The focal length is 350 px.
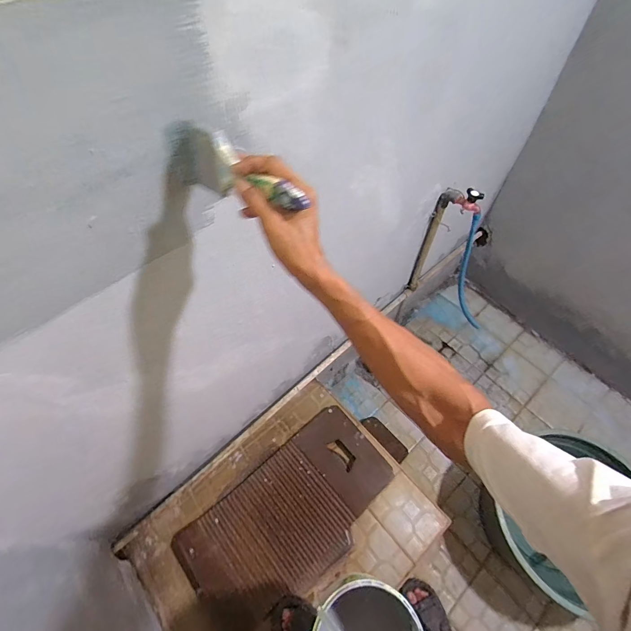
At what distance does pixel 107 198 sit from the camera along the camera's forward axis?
39.5cm

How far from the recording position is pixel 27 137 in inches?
12.38

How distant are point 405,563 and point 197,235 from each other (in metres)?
1.104

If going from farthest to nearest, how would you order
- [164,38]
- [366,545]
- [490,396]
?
[490,396]
[366,545]
[164,38]

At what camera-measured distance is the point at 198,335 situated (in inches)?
28.11

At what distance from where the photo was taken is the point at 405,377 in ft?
1.222

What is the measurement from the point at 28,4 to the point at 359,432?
1206 millimetres

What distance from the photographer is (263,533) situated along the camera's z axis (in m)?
1.069

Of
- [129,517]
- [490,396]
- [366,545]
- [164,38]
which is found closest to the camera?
[164,38]

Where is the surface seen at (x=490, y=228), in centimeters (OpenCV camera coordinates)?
(77.7, -38.5, 153.6)

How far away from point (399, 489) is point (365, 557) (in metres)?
0.221

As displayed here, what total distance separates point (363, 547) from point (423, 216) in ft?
3.400

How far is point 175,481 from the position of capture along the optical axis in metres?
1.087

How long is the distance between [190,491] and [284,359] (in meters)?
0.525

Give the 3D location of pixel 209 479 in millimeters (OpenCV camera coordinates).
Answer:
(-348, 541, 1141)

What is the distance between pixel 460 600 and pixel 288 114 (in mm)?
1533

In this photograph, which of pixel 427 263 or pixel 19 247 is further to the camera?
pixel 427 263

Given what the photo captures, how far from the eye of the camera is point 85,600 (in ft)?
2.526

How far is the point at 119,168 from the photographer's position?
384 millimetres

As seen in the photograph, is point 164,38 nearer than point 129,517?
Yes

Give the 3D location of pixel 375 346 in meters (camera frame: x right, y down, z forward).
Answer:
(0.065, 0.033, 0.376)

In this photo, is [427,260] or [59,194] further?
[427,260]

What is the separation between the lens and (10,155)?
0.317 m
